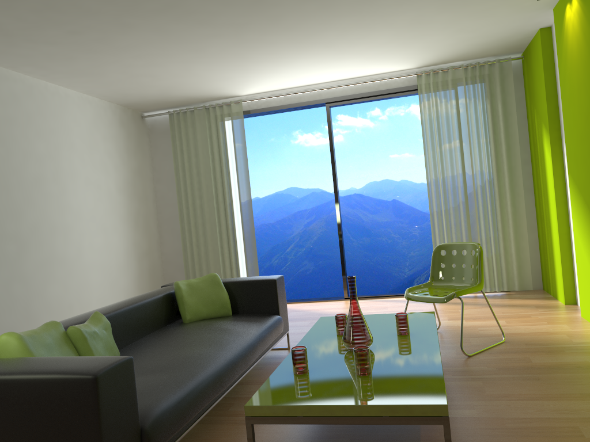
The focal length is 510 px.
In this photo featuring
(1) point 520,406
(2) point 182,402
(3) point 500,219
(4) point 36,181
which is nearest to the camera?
(2) point 182,402

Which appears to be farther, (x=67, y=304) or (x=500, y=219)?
(x=500, y=219)

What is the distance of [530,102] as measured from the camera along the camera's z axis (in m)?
5.46

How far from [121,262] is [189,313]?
243 cm

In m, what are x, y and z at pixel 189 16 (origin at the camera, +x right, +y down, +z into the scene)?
(-0.77, -1.50, 3.76)

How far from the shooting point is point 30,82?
15.6ft

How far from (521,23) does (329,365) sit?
12.4ft

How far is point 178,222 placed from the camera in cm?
675

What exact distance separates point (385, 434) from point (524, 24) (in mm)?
3945

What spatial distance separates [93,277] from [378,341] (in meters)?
3.61

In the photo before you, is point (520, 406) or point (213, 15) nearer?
point (520, 406)

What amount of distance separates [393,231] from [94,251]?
26.6 feet

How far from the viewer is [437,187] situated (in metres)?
5.84

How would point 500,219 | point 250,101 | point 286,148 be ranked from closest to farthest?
point 500,219 < point 250,101 < point 286,148

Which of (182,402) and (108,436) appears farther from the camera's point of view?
(182,402)

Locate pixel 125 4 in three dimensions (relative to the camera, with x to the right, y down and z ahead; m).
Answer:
(-1.15, -1.46, 3.46)

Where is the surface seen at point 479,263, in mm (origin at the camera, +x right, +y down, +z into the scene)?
(1390, 324, 3857)

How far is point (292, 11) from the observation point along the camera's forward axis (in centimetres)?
384

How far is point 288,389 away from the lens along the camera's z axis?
88.5 inches

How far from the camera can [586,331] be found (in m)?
3.90

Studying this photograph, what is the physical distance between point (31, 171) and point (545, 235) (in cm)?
513

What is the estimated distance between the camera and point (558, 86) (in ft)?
15.6

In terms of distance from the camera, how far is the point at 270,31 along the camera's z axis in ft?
13.9
